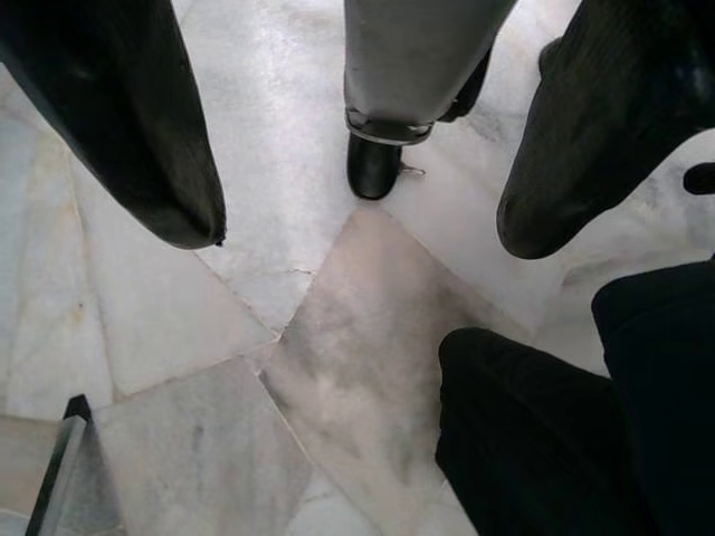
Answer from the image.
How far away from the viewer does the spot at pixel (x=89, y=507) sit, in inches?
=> 24.5
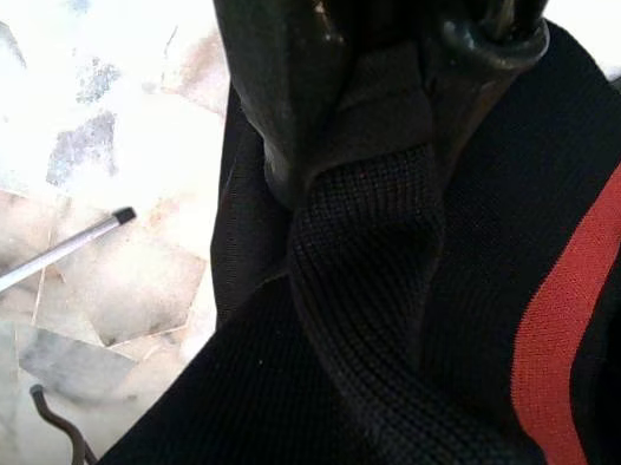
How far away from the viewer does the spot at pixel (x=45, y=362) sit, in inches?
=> 42.3
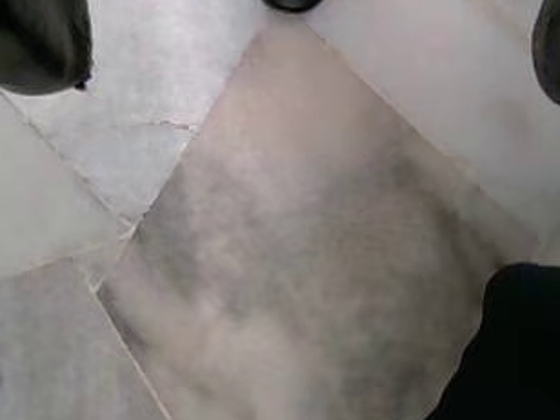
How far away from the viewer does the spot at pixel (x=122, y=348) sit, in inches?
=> 25.4
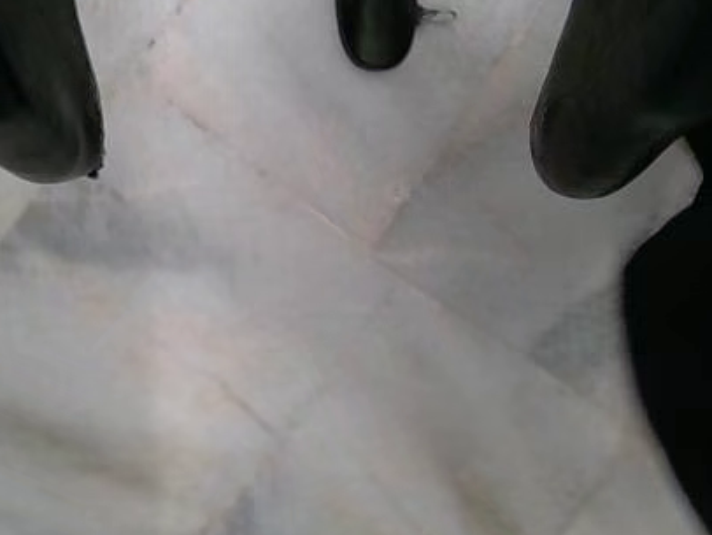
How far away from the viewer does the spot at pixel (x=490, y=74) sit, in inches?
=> 25.2
